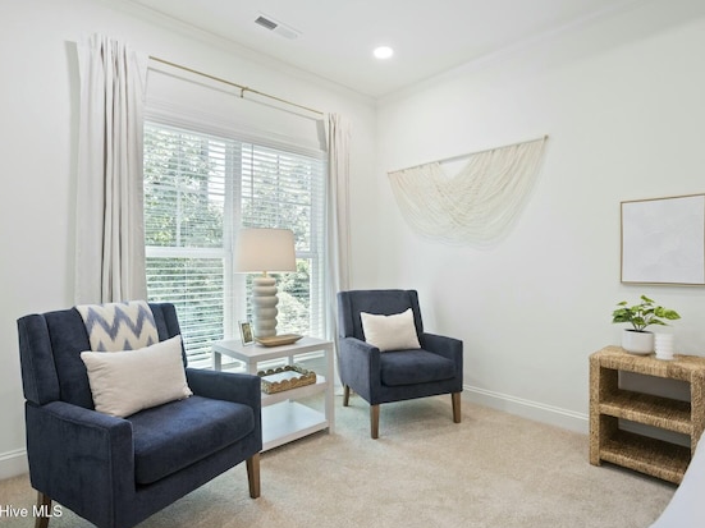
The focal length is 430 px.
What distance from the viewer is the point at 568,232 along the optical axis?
2905mm

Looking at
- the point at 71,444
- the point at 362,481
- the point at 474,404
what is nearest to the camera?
the point at 71,444

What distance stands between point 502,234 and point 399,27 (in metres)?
1.66

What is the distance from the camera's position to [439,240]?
3687 millimetres

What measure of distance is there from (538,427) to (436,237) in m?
1.65

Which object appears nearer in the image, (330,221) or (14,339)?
(14,339)

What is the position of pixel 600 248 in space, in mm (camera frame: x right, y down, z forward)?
(1609, -100, 2756)

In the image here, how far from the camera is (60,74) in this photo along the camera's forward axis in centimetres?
244

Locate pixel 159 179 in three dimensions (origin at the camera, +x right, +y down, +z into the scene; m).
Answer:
(-1.29, -0.56, 2.87)

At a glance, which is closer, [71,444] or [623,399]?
[71,444]

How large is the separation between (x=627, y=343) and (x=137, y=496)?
251cm

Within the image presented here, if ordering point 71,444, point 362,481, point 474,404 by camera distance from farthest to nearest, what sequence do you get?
point 474,404 > point 362,481 > point 71,444

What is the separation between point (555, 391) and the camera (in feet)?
9.74

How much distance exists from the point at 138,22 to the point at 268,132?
1.09 m

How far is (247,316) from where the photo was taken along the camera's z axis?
3299 millimetres

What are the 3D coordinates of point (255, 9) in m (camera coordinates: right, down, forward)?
(-0.63, -1.64, 2.77)

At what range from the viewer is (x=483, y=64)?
3.37 m

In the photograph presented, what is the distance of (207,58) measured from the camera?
3087mm

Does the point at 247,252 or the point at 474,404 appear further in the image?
the point at 474,404

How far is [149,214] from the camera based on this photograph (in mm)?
2820

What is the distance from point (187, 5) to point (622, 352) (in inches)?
134

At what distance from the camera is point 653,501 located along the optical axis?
201 cm

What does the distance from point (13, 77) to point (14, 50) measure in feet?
0.48
